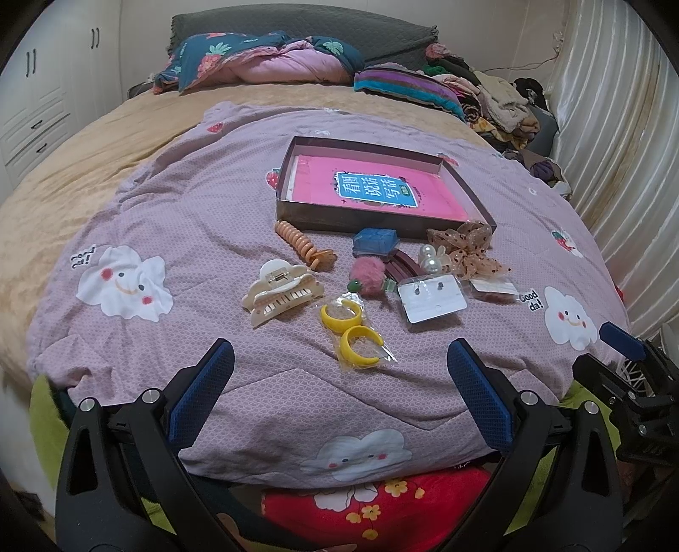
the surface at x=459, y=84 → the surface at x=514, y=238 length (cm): 160.4
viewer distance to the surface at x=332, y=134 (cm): 53.2
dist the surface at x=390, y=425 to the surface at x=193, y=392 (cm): 18.2
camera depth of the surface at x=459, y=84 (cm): 129.9
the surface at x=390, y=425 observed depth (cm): 19.5
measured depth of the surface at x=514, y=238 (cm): 37.9
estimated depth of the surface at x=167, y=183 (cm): 33.4
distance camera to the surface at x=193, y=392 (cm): 7.0
